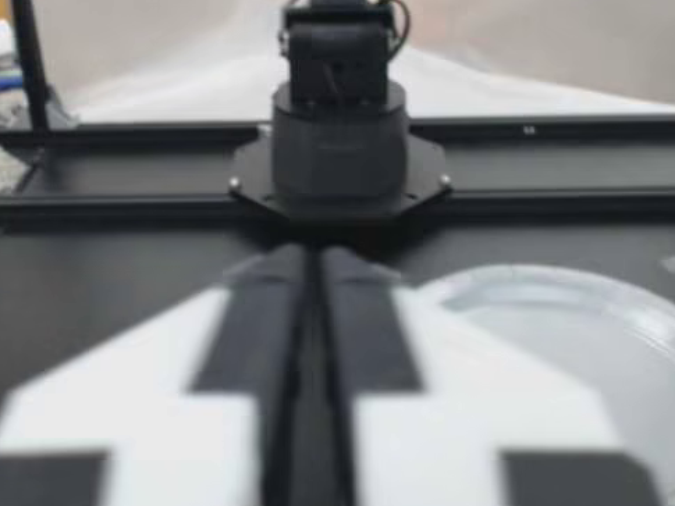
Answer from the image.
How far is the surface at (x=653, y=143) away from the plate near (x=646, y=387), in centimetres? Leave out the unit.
43.4
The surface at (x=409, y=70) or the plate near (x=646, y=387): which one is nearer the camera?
plate near (x=646, y=387)
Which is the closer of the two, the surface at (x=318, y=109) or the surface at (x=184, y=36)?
surface at (x=318, y=109)
